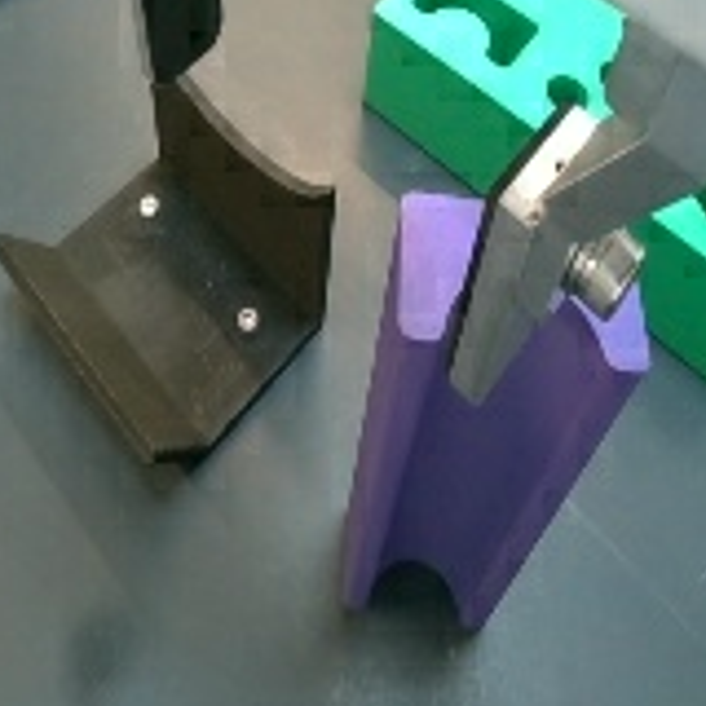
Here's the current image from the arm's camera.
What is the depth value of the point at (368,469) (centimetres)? 21.5
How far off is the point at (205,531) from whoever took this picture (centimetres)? 29.3
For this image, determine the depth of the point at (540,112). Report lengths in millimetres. 347
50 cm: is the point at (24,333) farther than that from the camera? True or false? false
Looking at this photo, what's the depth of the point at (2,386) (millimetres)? 310
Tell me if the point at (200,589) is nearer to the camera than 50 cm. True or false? true
